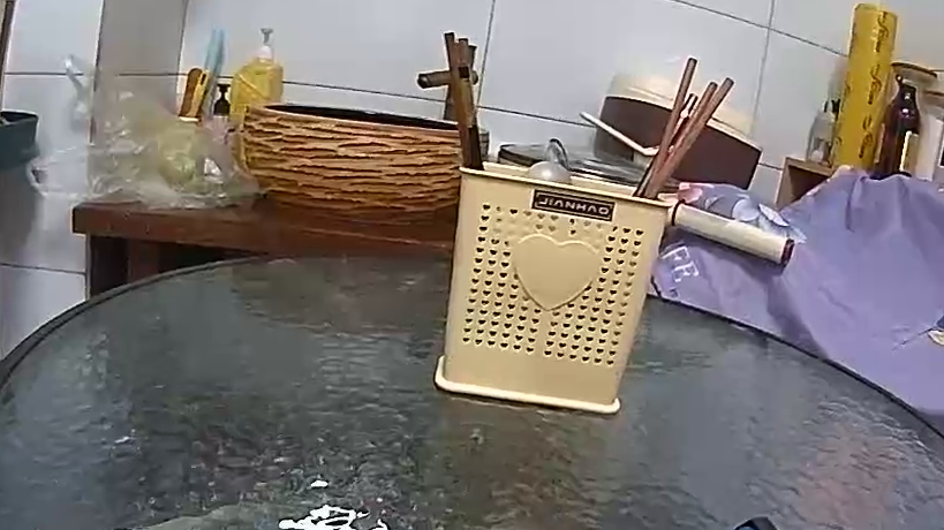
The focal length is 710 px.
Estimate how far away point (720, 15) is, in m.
1.29
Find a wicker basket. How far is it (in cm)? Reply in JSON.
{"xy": [384, 166], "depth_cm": 93.1}
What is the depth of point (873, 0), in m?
1.28
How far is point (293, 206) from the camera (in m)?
0.99
